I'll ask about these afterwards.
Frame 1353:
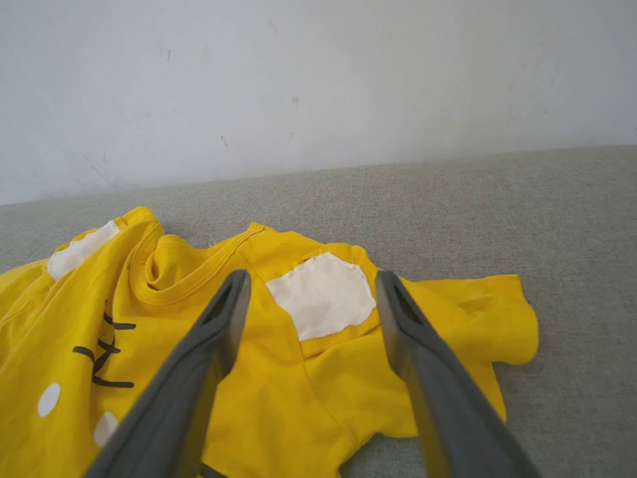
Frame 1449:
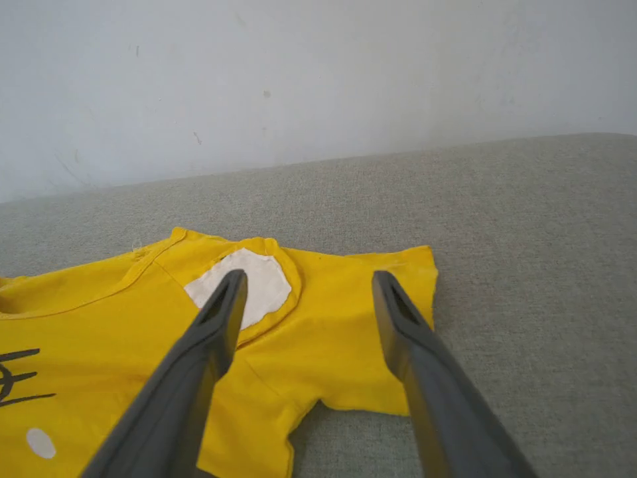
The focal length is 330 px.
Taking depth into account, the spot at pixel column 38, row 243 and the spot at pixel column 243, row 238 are 23 centimetres apart.
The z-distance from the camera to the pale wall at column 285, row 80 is 42 centimetres.
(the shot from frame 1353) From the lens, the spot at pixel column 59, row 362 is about 19 centimetres away.
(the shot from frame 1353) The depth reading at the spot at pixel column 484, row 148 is 45 centimetres.
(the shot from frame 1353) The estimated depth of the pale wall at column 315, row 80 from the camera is 41 centimetres.
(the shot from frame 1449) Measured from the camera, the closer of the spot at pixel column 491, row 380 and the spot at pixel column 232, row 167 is the spot at pixel column 491, row 380.
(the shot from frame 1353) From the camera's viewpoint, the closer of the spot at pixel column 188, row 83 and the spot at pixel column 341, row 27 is the spot at pixel column 341, row 27.
